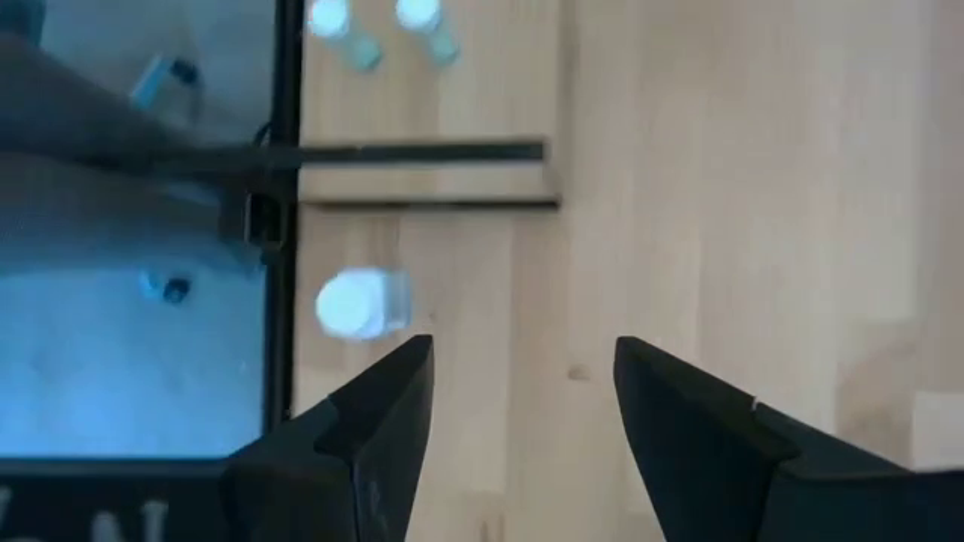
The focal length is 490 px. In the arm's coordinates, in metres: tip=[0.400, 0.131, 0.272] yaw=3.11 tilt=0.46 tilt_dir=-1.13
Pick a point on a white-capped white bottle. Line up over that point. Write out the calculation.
White-capped white bottle: pixel (440, 47)
Spot straight below the gripper: (572, 305)
Offset right in the picture ≈ -0.086 m
Offset up in the picture ≈ 0.178 m
Picture right, in the arm's axes = (cos(yaw), sin(yaw)) = (cos(3.11), sin(3.11)) = (-1.000, 0.032)
Picture up, in the arm's axes = (-sin(yaw), cos(yaw)) = (-0.032, -1.000)
Move = offset right × picture right + offset up × picture up = -0.086 × (-1.000, 0.032) + 0.178 × (-0.032, -1.000) = (0.080, -0.181) m
Target = tip + move = (0.400, 0.131) + (0.080, -0.181) = (0.480, -0.050) m
Distance to move = √(0.080² + (-0.181)²) = 0.198 m
Lined up to begin with (within 0.02 m)? 0.198 ≥ 0.02, so no
